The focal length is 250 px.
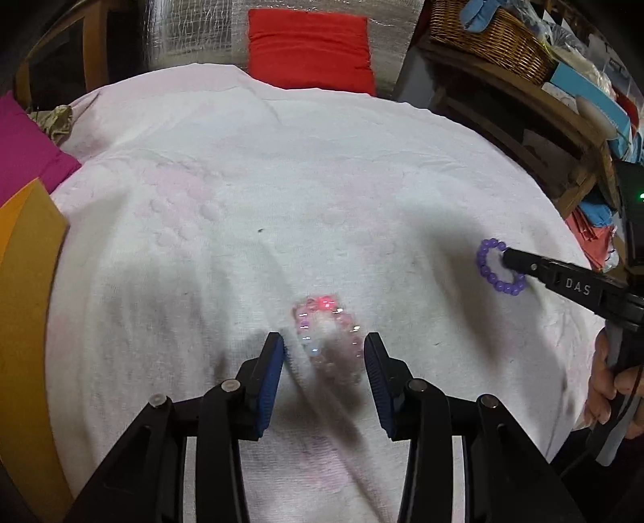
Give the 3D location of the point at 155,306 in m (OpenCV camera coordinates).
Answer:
(-0.100, 0.018, 0.125)

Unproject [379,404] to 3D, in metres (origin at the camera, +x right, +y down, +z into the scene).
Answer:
(0.023, 0.050, 0.085)

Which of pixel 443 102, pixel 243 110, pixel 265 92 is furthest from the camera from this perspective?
pixel 443 102

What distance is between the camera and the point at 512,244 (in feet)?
0.708

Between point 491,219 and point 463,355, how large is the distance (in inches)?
7.22

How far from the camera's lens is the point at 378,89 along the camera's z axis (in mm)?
785

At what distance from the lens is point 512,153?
24.30 inches

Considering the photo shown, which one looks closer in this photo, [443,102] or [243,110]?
[243,110]

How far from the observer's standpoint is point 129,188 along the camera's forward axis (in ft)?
0.580

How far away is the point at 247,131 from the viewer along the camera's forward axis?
26.1cm

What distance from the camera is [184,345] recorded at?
0.116 m

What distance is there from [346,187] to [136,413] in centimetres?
23.0

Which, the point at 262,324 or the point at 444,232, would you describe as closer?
the point at 262,324

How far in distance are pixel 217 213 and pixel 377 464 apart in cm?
19.9

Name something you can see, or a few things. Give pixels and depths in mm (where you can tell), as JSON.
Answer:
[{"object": "magenta cushion", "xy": [28, 153]}, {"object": "white towel", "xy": [282, 181], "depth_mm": 205}, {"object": "wicker basket", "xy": [491, 40]}, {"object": "pale pink clear-bead bracelet", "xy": [328, 342]}, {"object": "purple bracelet", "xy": [493, 268]}, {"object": "orange board", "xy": [24, 322]}]

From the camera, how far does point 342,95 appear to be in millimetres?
438

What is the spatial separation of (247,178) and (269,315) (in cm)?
13.3

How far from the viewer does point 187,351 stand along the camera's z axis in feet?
0.377
